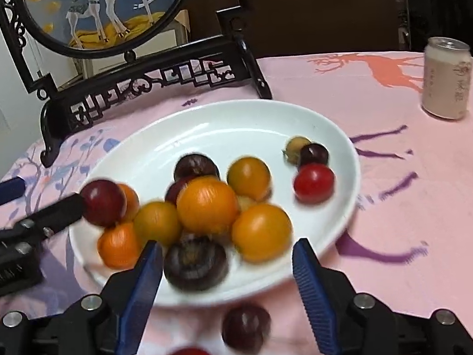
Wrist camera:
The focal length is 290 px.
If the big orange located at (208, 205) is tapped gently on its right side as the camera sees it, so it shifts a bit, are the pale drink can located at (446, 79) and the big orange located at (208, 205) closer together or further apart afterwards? further apart
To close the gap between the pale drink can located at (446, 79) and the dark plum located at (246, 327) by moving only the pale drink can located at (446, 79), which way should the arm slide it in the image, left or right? left
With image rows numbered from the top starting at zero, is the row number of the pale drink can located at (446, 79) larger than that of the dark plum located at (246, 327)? no
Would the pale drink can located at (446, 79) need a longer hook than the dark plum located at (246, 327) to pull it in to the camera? yes
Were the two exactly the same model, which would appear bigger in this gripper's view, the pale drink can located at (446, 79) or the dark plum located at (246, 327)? the dark plum
